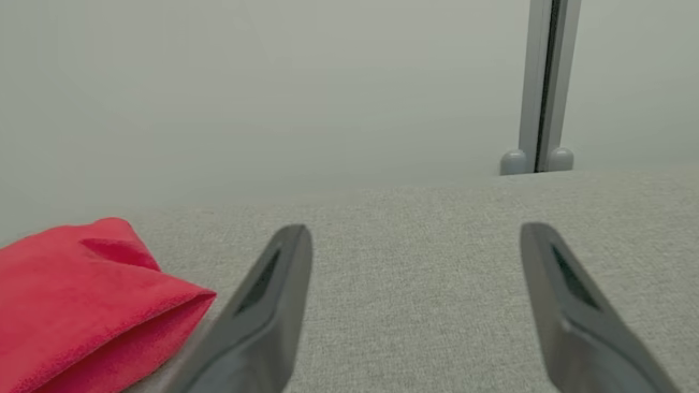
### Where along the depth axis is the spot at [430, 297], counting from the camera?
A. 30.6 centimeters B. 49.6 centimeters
A.

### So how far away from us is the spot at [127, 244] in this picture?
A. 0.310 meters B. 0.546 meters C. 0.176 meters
A.

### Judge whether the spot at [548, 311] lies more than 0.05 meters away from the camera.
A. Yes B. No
A.

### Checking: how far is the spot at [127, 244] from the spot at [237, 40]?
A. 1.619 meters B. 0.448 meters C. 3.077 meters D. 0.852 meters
B.

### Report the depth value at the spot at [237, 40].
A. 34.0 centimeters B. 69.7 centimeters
B.

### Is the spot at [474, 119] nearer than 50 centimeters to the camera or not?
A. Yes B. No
B.

